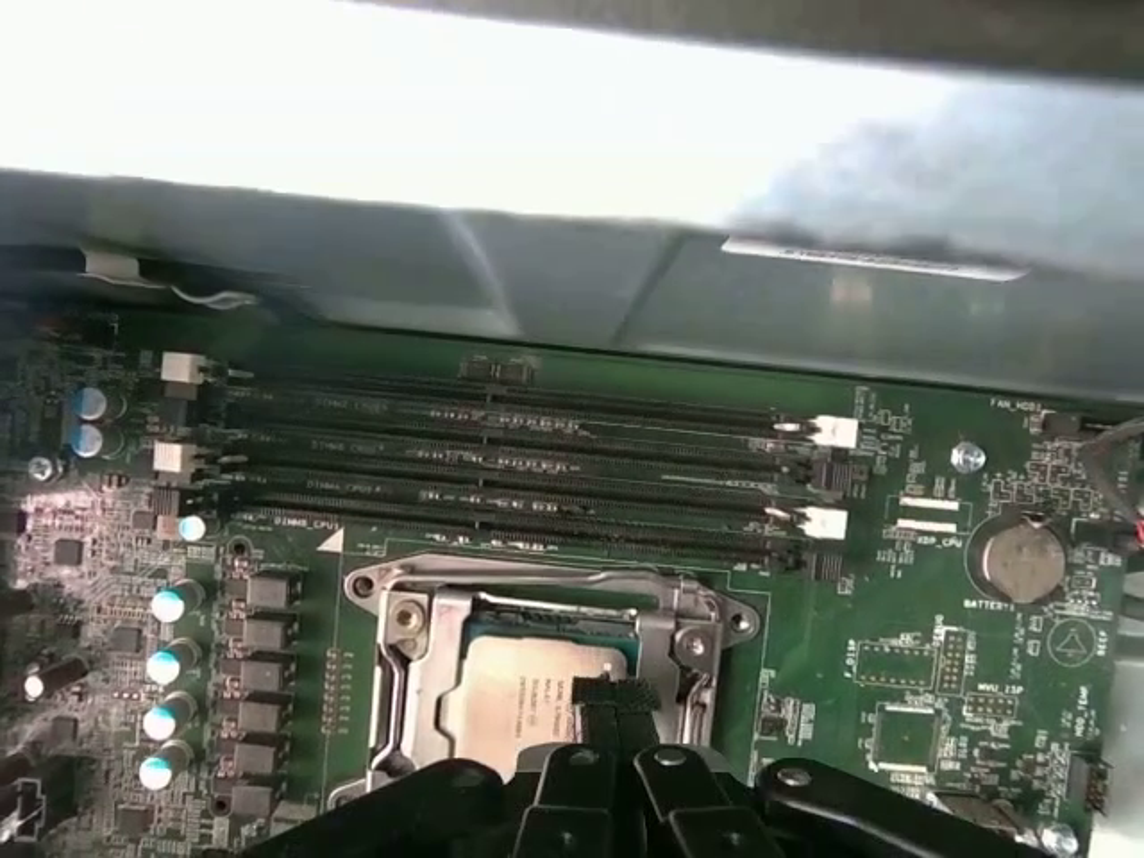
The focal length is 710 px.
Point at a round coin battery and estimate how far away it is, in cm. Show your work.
Location: (1014, 560)
Endpoints: (995, 532), (1053, 590)
Apparent span = sqrt((1053 - 995)^2 + (590 - 532)^2) = 82 px
Actual span: about 2.1 cm
Depth = focal length * actual span / apparent span = 710 * 2.1 / 82 = 18.2 cm
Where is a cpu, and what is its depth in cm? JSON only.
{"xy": [521, 687], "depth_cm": 17.1}
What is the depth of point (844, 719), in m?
0.180
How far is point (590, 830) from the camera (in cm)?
8.7
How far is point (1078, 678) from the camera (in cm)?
17.9
